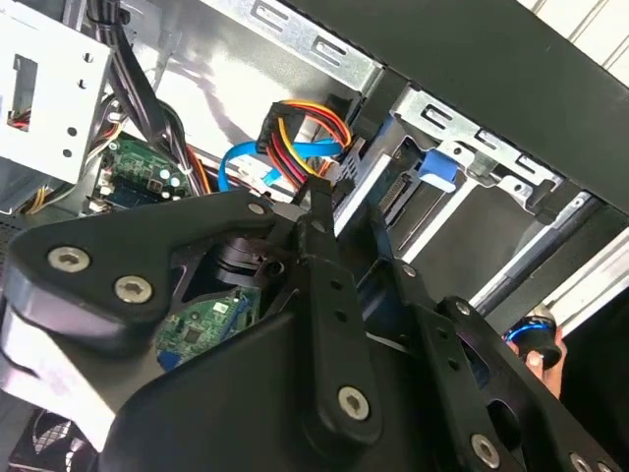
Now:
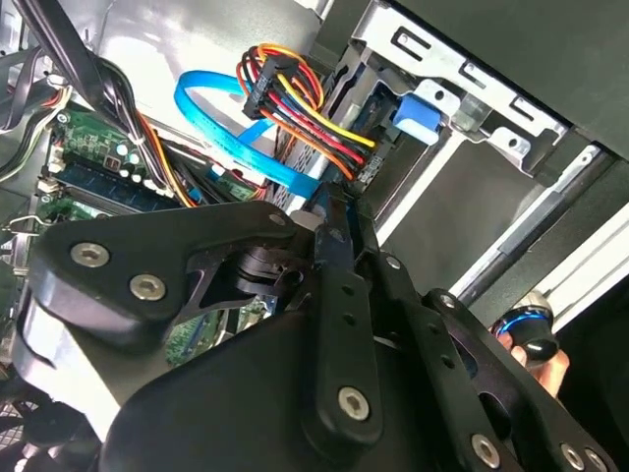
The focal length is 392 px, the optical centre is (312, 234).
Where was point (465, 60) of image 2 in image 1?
[480, 128]
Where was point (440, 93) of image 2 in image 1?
[458, 150]
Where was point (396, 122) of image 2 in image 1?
[421, 174]
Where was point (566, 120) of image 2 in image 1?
[561, 174]
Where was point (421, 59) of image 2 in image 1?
[444, 128]
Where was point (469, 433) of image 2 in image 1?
on the gripper
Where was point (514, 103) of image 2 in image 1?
[519, 160]
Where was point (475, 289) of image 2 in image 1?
[484, 307]
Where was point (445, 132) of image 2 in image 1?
[461, 178]
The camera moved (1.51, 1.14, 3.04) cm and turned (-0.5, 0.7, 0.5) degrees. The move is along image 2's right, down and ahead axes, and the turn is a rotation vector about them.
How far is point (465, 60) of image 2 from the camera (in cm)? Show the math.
Match in image 1: (480, 128)
Lens distortion: small
Without the rotation = (480, 128) rotated by (0.5, -0.7, -0.5) degrees = (474, 123)
Disparity in y = 123 - 60 = 63 px
Pixels from centre = 123 - 234 = -111 px
Depth = (focal length * move down - pixels from centre * move ahead) / disparity = (392 * 1.14 - (-111) * 3.04) / 63 = (446.88 - (-337.44)) / 63 = 784.32 / 63 = 12.4 cm
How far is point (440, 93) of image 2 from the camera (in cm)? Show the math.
Match in image 1: (458, 150)
Lens distortion: small
Without the rotation = (458, 150) rotated by (0.5, -0.7, -0.5) degrees = (452, 146)
Disparity in y = 146 - 93 = 53 px
Pixels from centre = 146 - 234 = -88 px
Depth = (focal length * move down - pixels from centre * move ahead) / disparity = (392 * 1.14 - (-88) * 3.04) / 53 = (446.88 - (-267.52)) / 53 = 714.4 / 53 = 13.5 cm
